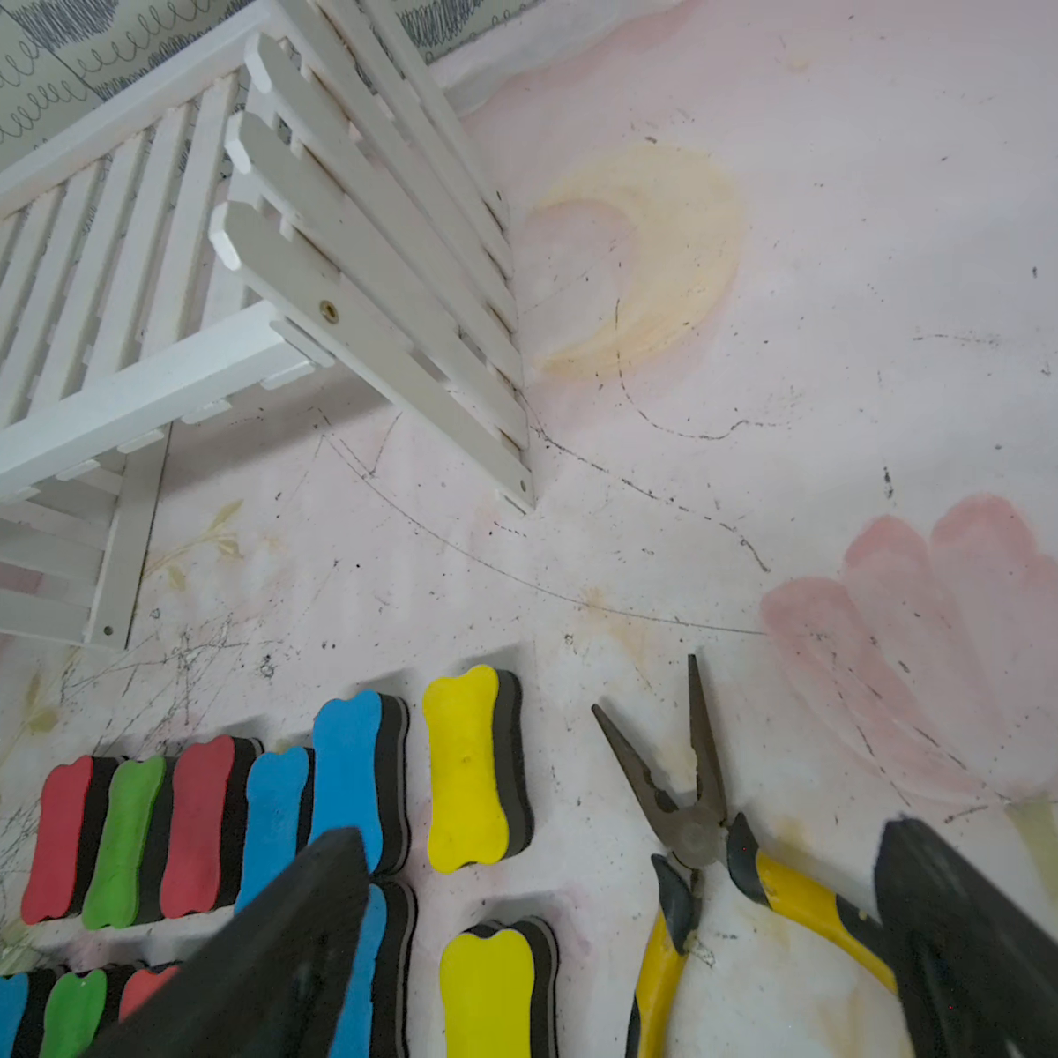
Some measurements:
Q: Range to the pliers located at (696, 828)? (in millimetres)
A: The camera is 210 mm from the pliers located at (696, 828).
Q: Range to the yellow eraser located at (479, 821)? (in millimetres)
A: The camera is 229 mm from the yellow eraser located at (479, 821).
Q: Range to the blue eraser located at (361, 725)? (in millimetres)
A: The camera is 266 mm from the blue eraser located at (361, 725).
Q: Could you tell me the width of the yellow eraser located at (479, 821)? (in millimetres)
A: I'd estimate 37 mm.
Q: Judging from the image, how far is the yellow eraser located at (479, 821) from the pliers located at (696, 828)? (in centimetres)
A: Approximately 8.4 cm.
